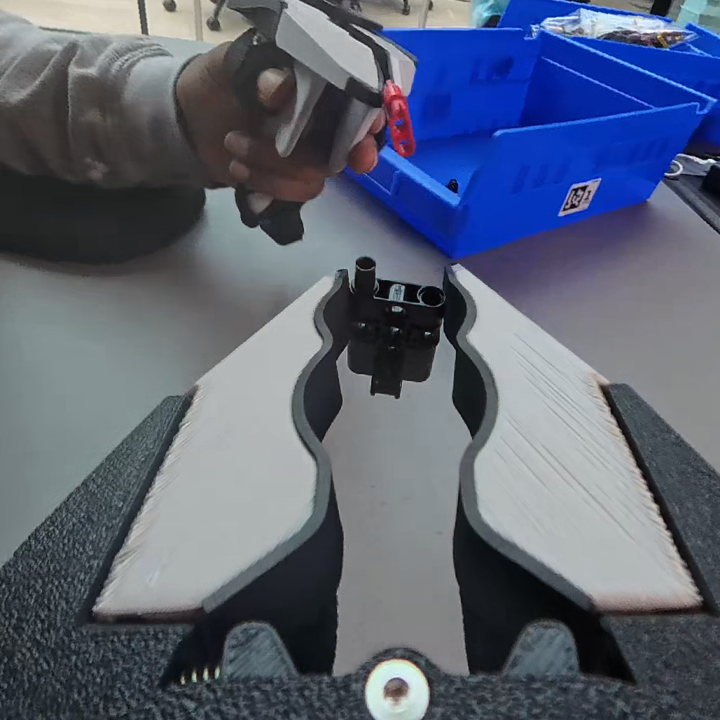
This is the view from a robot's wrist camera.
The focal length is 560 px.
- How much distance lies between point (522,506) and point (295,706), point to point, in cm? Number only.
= 3.6
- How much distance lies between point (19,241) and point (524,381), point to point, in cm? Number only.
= 35.3
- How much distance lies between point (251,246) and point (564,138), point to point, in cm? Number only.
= 23.0
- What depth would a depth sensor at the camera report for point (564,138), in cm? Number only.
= 37.4
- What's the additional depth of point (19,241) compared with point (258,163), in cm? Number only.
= 5.1
